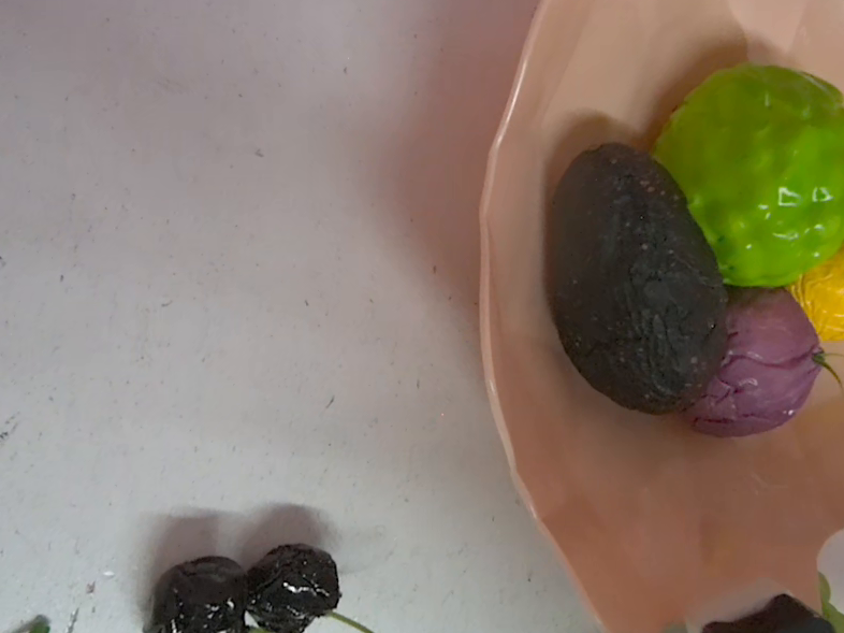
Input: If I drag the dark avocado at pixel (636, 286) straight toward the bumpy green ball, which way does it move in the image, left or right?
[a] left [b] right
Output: b
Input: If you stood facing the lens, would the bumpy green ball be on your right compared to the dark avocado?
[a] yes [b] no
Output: b
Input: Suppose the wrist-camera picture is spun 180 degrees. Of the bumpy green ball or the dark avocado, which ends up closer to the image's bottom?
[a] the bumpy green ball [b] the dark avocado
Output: a
